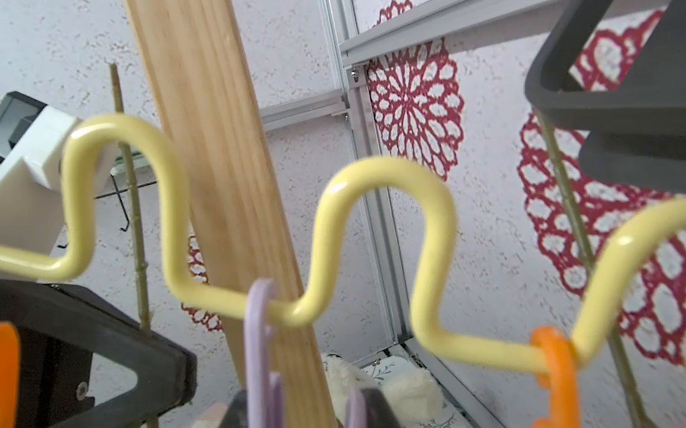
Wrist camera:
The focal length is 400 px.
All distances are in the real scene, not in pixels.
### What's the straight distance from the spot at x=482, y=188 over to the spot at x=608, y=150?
9.6 inches.

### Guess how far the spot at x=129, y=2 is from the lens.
6.6 inches.

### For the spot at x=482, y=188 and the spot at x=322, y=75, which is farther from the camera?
The spot at x=322, y=75.

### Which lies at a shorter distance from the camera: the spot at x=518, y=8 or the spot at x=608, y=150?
The spot at x=608, y=150.

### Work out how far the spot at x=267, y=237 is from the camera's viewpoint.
8.1 inches.

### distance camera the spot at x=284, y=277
8.3 inches.

